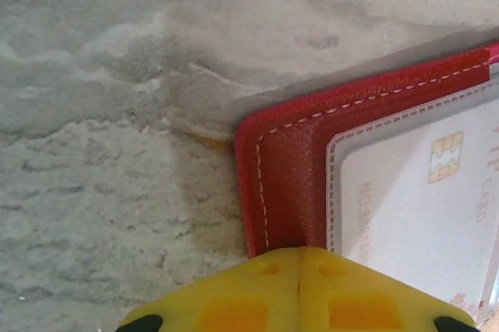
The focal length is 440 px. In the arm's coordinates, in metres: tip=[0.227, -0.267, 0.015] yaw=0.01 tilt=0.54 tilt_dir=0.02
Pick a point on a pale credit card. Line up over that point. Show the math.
Pale credit card: at (430, 197)
Going straight down, the gripper lands at: (288, 261)
Offset right in the image ≈ 0.033 m
Offset up in the image ≈ 0.010 m
Image right, in the arm's axes = (cos(yaw), sin(yaw)) = (cos(0.01), sin(0.01)) = (1.000, 0.010)
Image up, in the arm's axes = (-sin(yaw), cos(yaw)) = (-0.010, 1.000)
Move = offset right × image right + offset up × image up = 0.033 × (1.000, 0.010) + 0.010 × (-0.010, 1.000) = (0.033, 0.010) m
Target = tip + move = (0.227, -0.267) + (0.033, 0.010) = (0.260, -0.257) m
Length of the move = √(0.033² + 0.010²) = 0.034 m
Lined up to begin with (within 0.02 m)? 0.034 ≥ 0.02, so no
